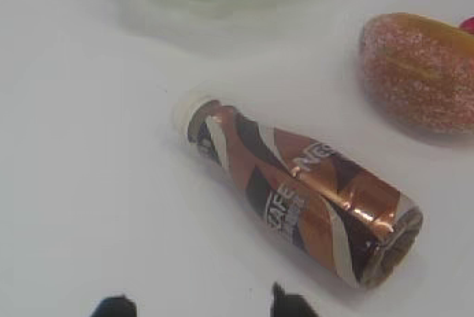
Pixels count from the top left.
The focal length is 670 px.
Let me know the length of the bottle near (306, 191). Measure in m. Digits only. 0.154
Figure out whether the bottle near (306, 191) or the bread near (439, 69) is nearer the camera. bottle
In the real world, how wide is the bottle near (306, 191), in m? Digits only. 0.056
